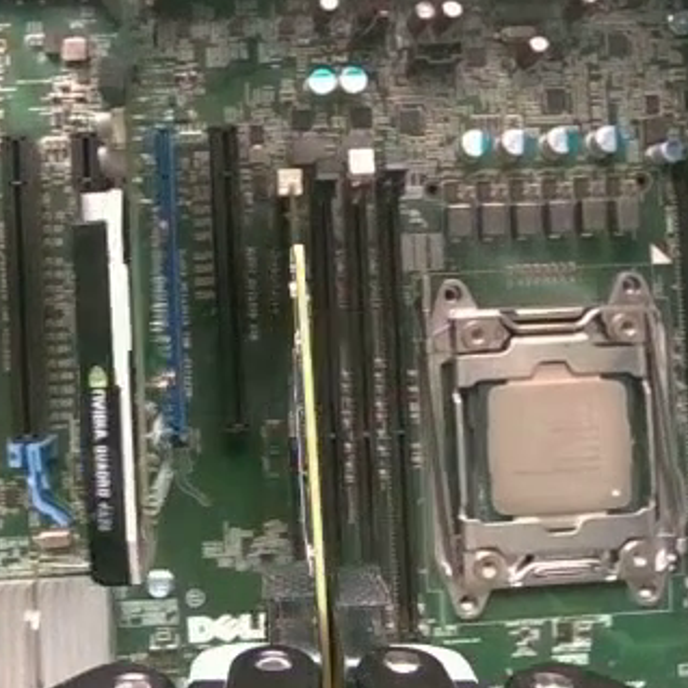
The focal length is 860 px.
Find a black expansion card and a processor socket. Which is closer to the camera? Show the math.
Black expansion card: pixel (104, 394), depth ≈ 19.0 cm
Processor socket: pixel (557, 448), depth ≈ 25.6 cm
Depths: 19.0 < 25.6
Closer: black expansion card
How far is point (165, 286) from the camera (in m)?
0.26
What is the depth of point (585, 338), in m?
0.26
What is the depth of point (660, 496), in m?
0.26
